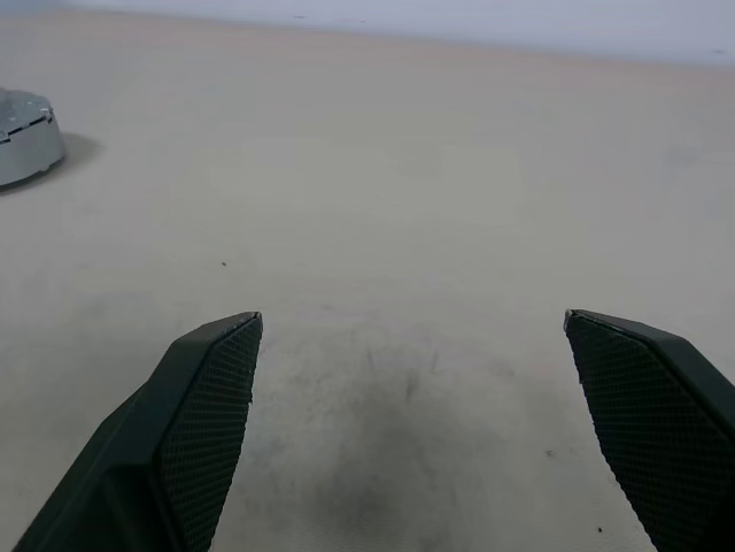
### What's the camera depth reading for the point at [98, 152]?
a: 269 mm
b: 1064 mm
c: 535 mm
a

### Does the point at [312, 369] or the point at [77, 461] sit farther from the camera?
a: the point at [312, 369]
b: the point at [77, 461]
a

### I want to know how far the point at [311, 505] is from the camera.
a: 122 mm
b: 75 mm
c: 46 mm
a

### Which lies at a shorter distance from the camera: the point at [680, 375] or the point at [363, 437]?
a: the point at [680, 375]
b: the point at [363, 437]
a

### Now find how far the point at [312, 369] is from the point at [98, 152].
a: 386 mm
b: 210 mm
b

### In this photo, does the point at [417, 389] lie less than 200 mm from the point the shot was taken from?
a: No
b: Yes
b

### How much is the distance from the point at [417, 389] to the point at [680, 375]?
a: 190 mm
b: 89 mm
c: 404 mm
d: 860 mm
b

